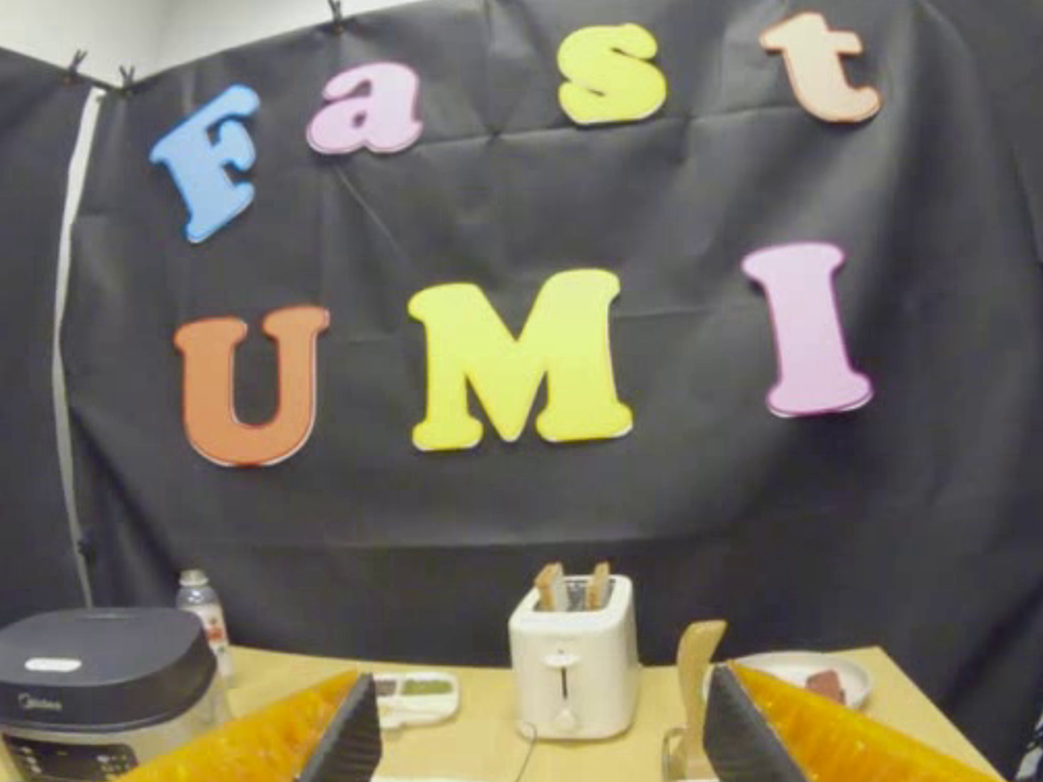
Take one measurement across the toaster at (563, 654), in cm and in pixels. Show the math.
True size ≈ 13.8 cm
Endpoints: (510, 658), (637, 650)
Apparent size = √((637 − 510)² + (658 − 650)²) = 127 px
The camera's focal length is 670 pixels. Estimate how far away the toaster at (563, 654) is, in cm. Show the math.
Depth = focal length × true size / apparent size = 670 × 13.8 / 127 = 72.8 cm
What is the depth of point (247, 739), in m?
0.110
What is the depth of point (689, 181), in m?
1.060
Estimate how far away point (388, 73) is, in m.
1.160
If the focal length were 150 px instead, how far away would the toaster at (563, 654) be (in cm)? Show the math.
Depth = focal length × true size / apparent size = 150 × 13.8 / 127 = 16.3 cm
